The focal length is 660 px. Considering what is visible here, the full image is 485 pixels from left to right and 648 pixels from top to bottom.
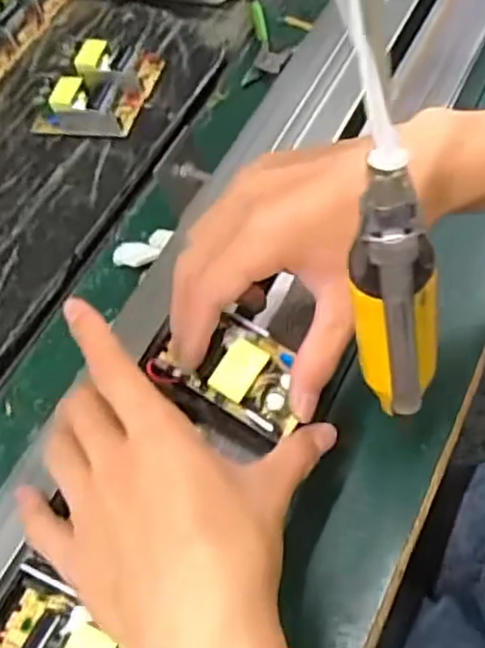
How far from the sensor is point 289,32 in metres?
0.625

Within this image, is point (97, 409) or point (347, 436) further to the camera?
point (347, 436)

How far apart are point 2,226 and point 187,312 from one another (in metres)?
0.272

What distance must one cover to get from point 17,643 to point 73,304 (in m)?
0.155

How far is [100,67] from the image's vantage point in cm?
57.8

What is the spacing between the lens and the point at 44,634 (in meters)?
0.288

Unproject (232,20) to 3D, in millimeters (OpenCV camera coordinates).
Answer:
(-5, -268, 617)

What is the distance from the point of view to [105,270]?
507mm

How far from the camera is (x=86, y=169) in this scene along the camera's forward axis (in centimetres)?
54.4

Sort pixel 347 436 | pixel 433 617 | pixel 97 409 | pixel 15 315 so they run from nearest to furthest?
pixel 97 409 → pixel 347 436 → pixel 433 617 → pixel 15 315

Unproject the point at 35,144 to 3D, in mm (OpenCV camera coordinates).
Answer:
(-163, -142, 571)

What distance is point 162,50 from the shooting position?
23.81 inches

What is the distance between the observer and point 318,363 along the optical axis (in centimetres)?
30.5

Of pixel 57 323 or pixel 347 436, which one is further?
pixel 57 323

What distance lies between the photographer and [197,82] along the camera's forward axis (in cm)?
57.1

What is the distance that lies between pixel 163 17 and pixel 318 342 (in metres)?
0.446

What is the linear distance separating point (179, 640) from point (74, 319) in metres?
0.154

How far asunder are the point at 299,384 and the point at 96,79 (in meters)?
0.371

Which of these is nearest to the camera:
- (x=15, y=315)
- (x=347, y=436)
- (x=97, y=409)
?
(x=97, y=409)

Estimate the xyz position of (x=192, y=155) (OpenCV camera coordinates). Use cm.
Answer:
(-3.5, -12.3, 51.0)

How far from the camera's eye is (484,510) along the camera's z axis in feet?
1.650

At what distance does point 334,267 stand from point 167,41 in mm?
400
